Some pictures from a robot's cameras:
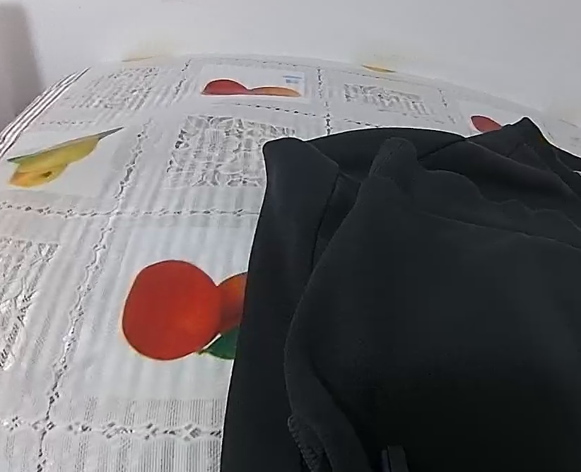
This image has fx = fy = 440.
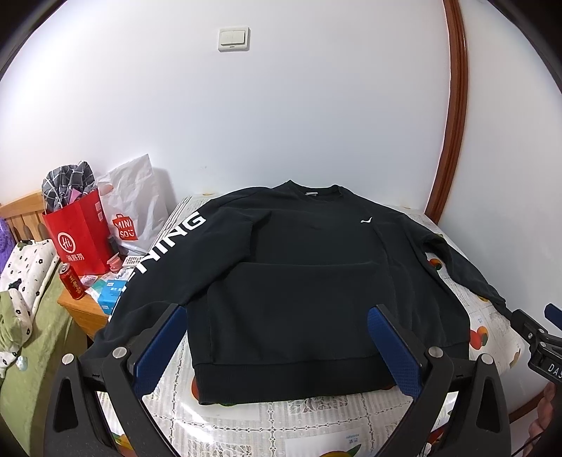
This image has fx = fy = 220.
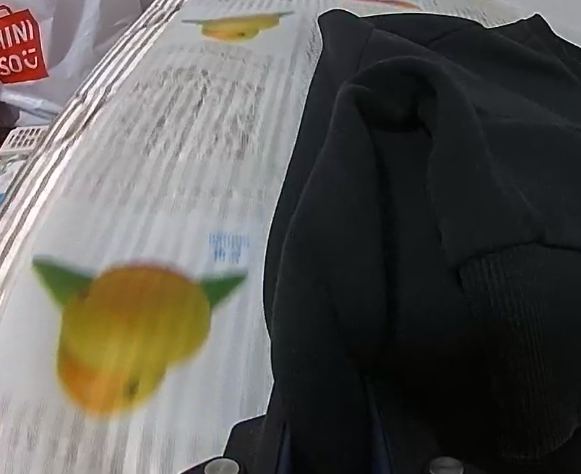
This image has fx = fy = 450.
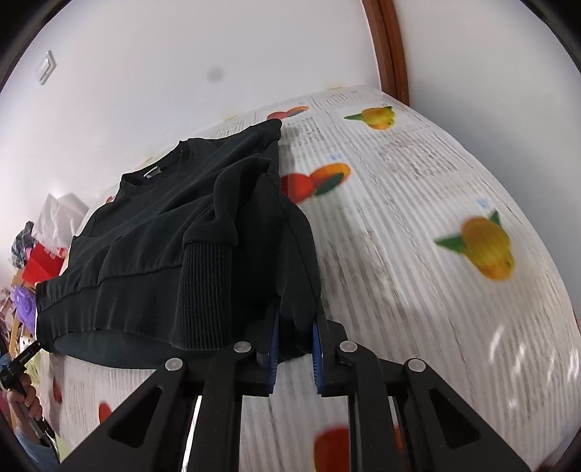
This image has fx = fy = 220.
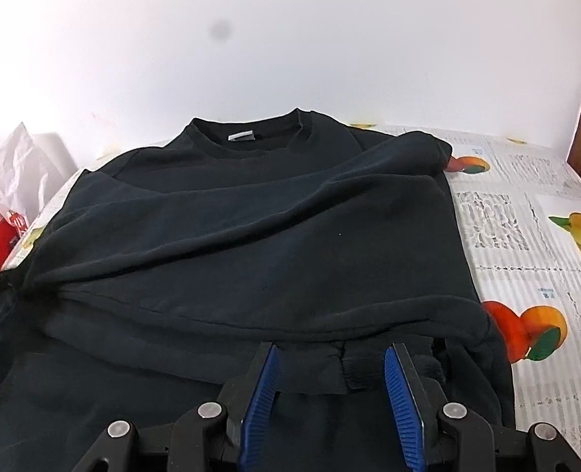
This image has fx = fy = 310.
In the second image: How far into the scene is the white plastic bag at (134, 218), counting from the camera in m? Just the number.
0.570
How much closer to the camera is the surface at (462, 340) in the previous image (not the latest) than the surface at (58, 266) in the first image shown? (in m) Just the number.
0.077
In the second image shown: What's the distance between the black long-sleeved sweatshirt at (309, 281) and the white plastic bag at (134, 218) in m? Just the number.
0.564
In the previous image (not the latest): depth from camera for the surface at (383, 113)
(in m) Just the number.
0.291
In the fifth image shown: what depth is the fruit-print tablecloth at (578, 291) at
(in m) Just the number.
0.186
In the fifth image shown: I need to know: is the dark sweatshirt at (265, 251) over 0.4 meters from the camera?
no
